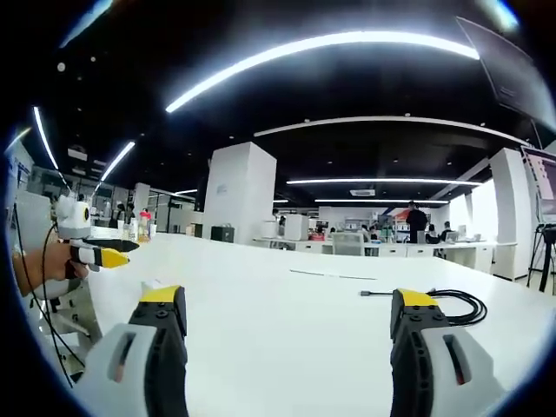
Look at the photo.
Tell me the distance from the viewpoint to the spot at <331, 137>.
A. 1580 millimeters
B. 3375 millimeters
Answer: B
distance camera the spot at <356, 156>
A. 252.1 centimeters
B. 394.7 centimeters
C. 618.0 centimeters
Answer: B
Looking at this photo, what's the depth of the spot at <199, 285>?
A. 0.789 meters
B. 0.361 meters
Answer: B
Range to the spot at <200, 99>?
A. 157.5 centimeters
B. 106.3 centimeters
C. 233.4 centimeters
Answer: C
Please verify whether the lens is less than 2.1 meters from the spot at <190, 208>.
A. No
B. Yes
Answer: A
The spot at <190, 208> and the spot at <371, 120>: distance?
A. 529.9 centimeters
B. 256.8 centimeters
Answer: A
